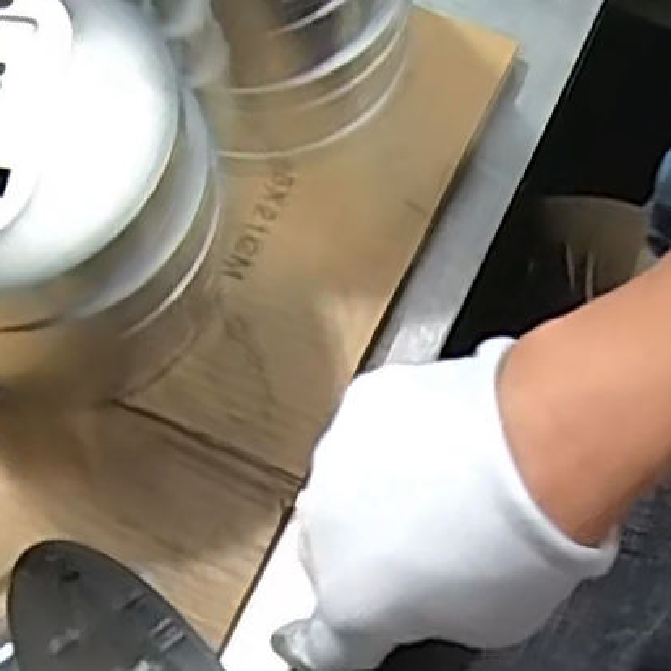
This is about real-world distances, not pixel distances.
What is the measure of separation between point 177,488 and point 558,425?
210 mm

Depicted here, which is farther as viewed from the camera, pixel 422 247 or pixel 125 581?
pixel 422 247

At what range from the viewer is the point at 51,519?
1.500 feet

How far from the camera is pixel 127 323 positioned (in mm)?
446

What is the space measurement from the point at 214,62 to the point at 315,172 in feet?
0.246

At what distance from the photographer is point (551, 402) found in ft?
0.978

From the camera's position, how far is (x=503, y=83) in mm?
522

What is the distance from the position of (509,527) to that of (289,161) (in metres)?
0.256

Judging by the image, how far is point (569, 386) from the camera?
0.299 metres

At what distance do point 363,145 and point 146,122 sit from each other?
144 mm

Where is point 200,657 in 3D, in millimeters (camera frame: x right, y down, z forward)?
(-51, 122, 431)

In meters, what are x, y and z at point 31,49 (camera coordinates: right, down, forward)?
(-0.103, -0.097, 0.397)

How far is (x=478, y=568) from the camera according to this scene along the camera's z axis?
0.974ft

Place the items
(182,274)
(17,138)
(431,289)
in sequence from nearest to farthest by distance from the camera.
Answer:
(17,138), (182,274), (431,289)

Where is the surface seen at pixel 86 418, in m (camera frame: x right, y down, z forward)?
(-0.101, 0.034, 0.472)

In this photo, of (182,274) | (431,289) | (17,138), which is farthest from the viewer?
(431,289)

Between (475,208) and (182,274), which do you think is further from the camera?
(475,208)

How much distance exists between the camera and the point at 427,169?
50.7cm

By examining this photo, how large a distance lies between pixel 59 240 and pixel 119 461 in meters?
0.118

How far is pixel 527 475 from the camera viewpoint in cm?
29.3

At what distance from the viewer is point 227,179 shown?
1.627 feet
